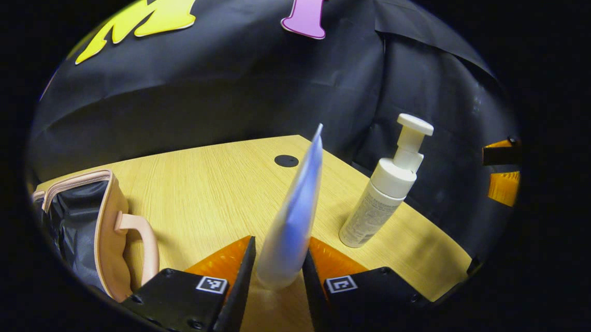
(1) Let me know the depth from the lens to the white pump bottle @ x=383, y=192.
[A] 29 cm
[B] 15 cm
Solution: [B] 15 cm
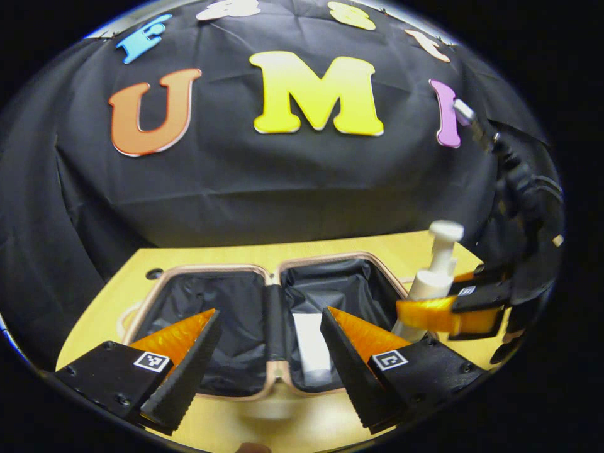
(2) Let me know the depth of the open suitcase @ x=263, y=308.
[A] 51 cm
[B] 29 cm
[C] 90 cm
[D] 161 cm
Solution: [B] 29 cm
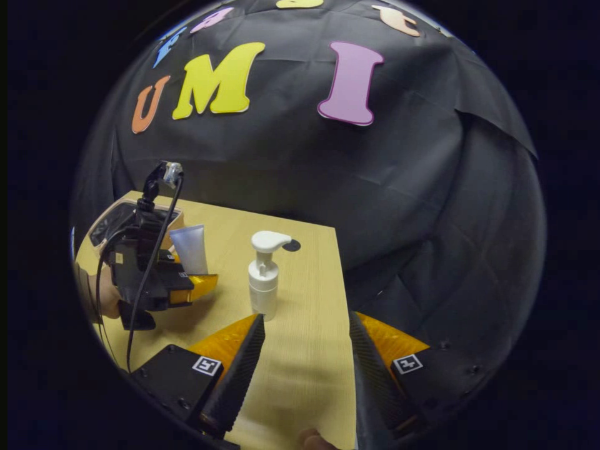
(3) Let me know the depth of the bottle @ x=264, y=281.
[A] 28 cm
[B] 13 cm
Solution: [A] 28 cm
